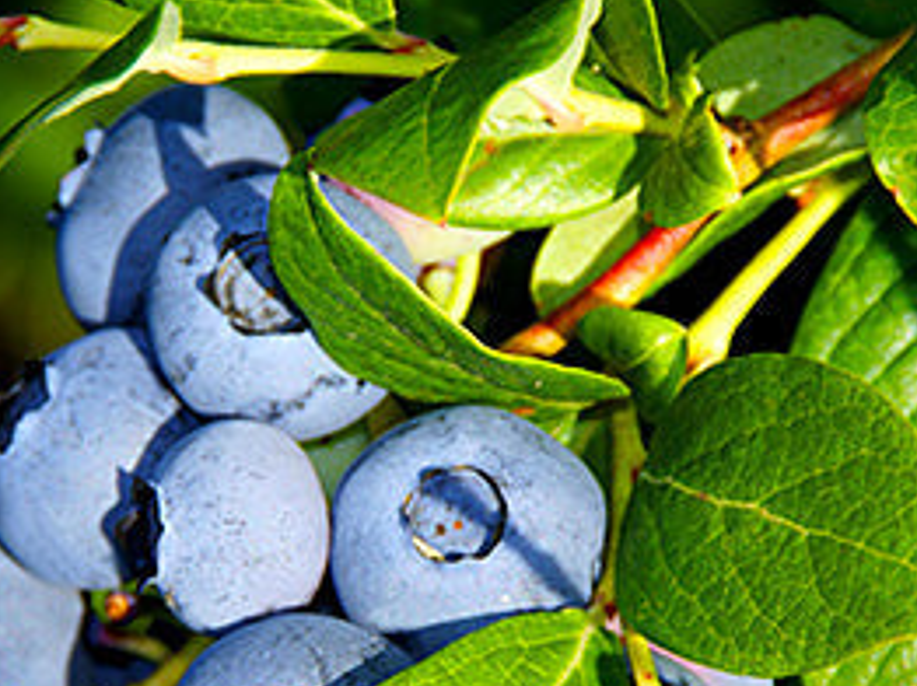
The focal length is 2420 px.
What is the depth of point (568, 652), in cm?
12.1
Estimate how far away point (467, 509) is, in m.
0.12
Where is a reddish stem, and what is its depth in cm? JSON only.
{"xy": [680, 236], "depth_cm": 12.8}
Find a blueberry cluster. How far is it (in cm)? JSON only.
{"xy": [166, 593], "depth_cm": 12.6}
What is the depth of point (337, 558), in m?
0.13
